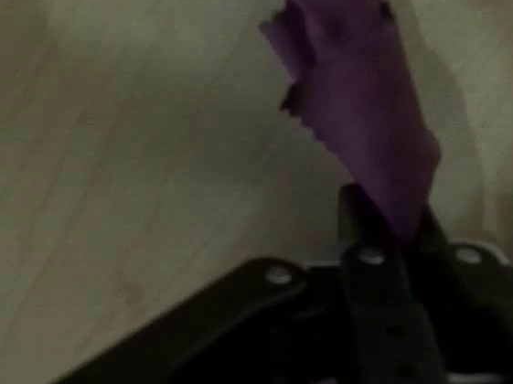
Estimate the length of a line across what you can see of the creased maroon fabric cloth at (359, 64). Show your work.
Physical size ≈ 2.6 cm
Edge pixels: (290, 88), (403, 49)
Apparent size = √((403 − 290)² + (88 − 49)²) = 120 px
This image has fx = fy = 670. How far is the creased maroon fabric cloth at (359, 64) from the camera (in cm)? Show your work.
Distance from the camera = focal length × physical size ÷ apparent size = 670 × 2.6 ÷ 120 = 14.5 cm
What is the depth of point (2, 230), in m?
0.159
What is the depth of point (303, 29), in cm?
14.7
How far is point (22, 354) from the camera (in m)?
0.172
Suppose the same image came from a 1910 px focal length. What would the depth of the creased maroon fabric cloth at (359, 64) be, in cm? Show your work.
Distance from the camera = focal length × physical size ÷ apparent size = 1910 × 2.6 ÷ 120 = 41.4 cm
